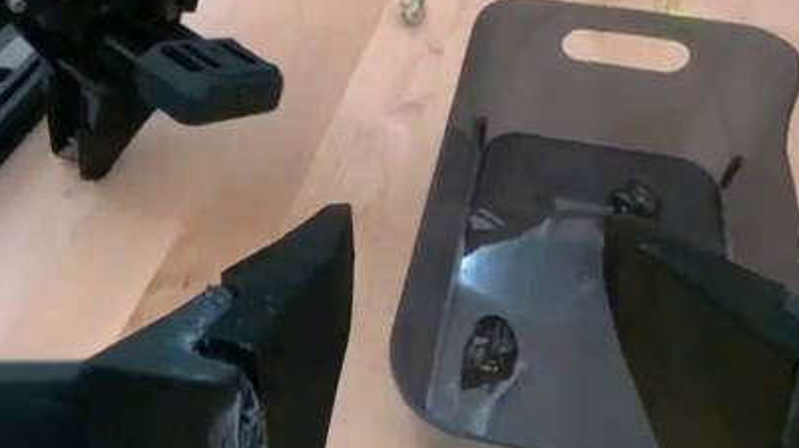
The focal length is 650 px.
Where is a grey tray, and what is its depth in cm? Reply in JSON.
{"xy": [568, 126], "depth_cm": 33.9}
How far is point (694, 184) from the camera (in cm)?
32.5
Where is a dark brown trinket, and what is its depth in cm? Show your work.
Pixel: (489, 355)
Endpoints: (489, 315), (489, 385)
Apparent span = 385 - 315 = 70 px
True span ~ 2.7 cm
Distance = focal length * true span / apparent span = 650 * 2.7 / 70 = 25.1 cm
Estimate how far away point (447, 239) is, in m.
0.264
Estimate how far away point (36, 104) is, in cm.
36.2
